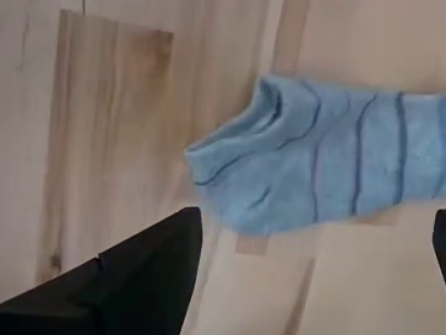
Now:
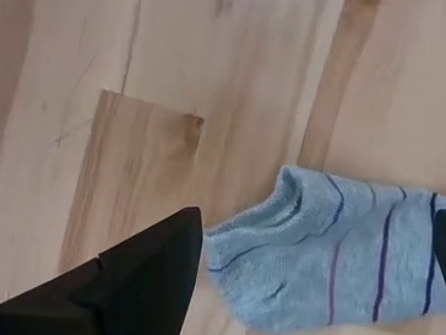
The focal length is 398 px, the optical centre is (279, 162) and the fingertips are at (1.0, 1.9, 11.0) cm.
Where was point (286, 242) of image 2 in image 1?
[269, 148]
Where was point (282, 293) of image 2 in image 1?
[268, 197]
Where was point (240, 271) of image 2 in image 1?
[227, 181]
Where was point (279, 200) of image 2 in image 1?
[259, 109]
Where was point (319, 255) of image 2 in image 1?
[300, 158]
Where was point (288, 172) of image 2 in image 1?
[265, 82]
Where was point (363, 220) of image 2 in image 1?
[339, 121]
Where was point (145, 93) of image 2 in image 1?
[107, 11]
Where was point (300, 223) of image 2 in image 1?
[281, 129]
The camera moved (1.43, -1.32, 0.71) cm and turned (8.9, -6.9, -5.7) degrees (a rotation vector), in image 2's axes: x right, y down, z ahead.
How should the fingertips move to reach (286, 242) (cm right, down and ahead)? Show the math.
Match in image 1: (269, 148)
Lens distortion: small
Without the rotation = (269, 148) rotated by (-8.9, 6.9, 5.7) degrees = (316, 212)
Disparity in x = 316 - 286 = 30 px
Pixels from centre = 316 - 279 = 37 px
Depth = (focal length * move right - pixels from centre * move ahead) / disparity = (398 * 1.43 - 37 * 0.71) / 30 = (569.14 - 26.27) / 30 = 542.87 / 30 = 18.1 cm
Right of the camera = (x - centre x) * depth / focal length = (286 - 279) * 18.1 / 398 = 0.3 cm
Down from the camera = (y - centre y) * depth / focal length = (242 - 162) * 18.1 / 398 = 3.6 cm
Offset = (right, down, depth) - fingertips = (0.3, 3.6, 18.1) - (1.0, 1.9, 11.0) = (-0.7, 1.7, 7.1) cm
Would closing now pinch that exact spot? no
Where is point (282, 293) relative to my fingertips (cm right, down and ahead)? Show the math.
Match in image 1: (268, 197)
Lens distortion: small
Without the rotation = (268, 197) rotated by (-8.9, 6.9, 5.7) degrees = (310, 262)
Disparity in y = 262 - 293 = -31 px
Pixels from centre = 262 - 162 = 100 px
Depth = (focal length * move down - pixels from centre * move ahead) / disparity = (398 * (-1.32) - 100 * 0.71) / (-31) = (-525.36 - 71) / (-31) = -596.36 / (-31) = 19.2 cm
Right of the camera = (x - centre x) * depth / focal length = (282 - 279) * 19.2 / 398 = 0.1 cm
Down from the camera = (y - centre y) * depth / focal length = (293 - 162) * 19.2 / 398 = 6.3 cm
Offset = (right, down, depth) - fingertips = (0.1, 6.3, 19.2) - (1.0, 1.9, 11.0) = (-0.9, 4.4, 8.2) cm
Would closing now pinch that exact spot? no
